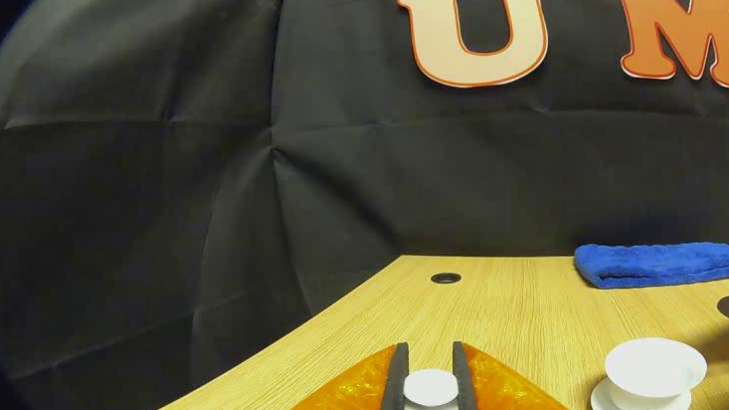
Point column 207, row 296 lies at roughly 54cm from the camera.
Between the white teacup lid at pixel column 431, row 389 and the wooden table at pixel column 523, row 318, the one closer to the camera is the white teacup lid.
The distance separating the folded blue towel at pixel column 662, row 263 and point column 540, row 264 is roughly 25cm.
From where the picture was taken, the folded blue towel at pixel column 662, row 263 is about 35cm away.
